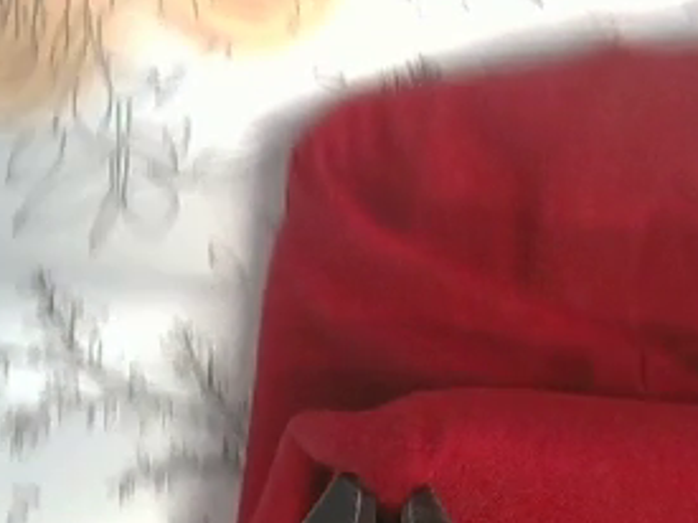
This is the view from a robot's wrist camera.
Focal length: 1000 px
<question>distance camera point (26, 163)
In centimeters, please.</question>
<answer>Approx. 15.8 centimeters.</answer>
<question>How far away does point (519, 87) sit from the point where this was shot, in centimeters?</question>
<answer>Approx. 17.7 centimeters.</answer>
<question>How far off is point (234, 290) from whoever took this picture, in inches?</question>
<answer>Approx. 7.1 inches.</answer>
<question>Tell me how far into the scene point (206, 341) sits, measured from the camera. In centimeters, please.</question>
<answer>Approx. 18.3 centimeters.</answer>
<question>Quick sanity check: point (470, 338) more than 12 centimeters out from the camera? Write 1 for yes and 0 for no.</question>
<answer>1</answer>
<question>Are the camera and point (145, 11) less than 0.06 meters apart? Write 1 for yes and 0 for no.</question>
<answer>0</answer>
